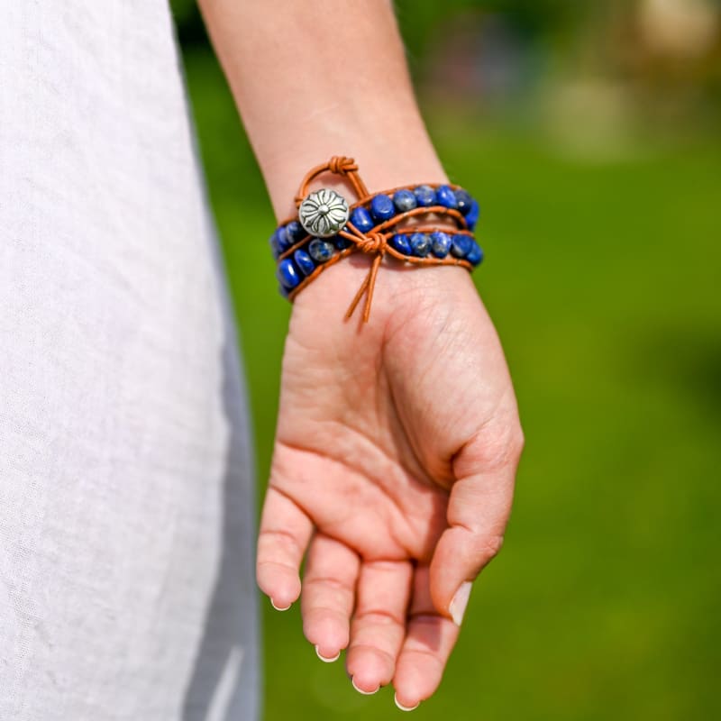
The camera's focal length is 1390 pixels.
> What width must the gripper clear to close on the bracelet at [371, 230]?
62 millimeters
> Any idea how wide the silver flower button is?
15 millimeters
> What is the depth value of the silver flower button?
409 millimeters
